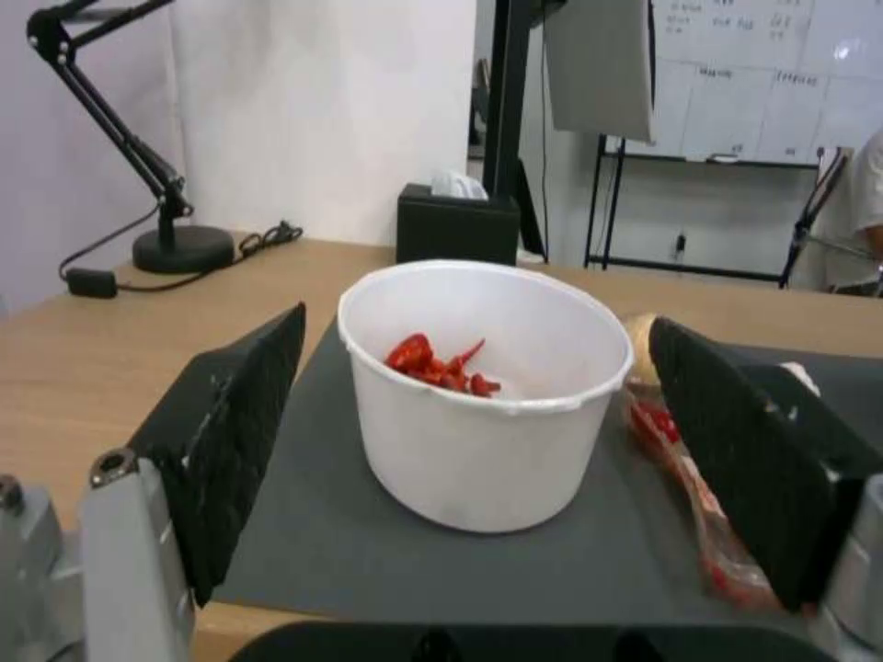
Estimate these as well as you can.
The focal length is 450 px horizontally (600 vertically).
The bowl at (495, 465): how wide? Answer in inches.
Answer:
That'd be about 7.2 inches.
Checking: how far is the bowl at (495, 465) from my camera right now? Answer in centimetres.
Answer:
I'd estimate 27.2 centimetres.
